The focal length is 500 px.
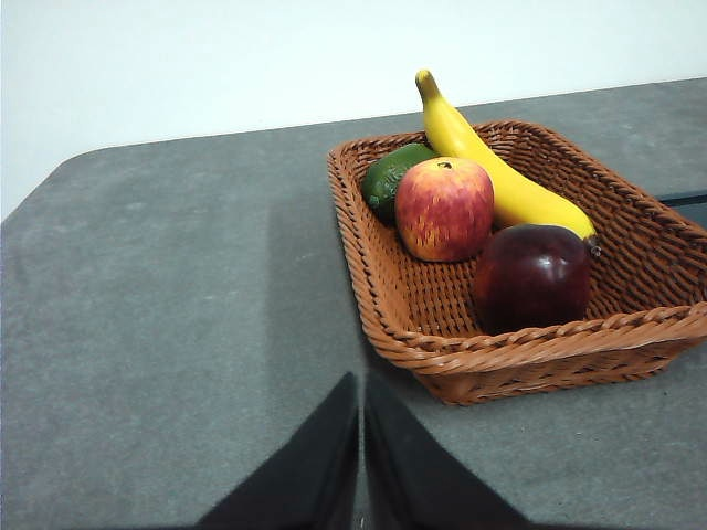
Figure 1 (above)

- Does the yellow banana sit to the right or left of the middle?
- right
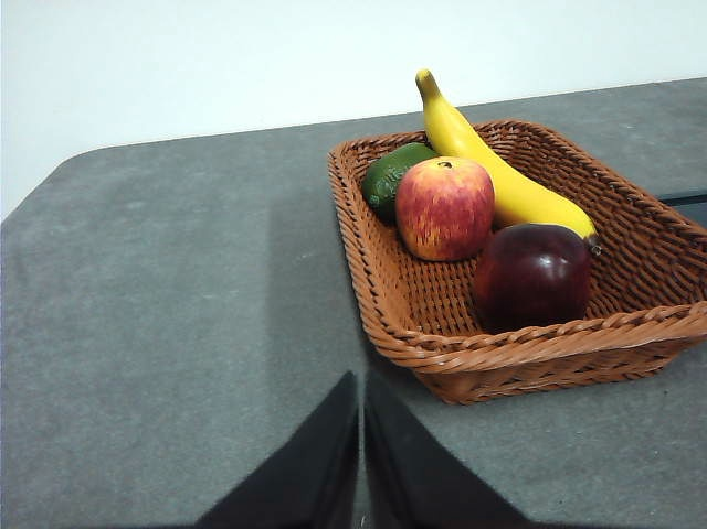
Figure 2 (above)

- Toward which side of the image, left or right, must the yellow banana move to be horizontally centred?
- left
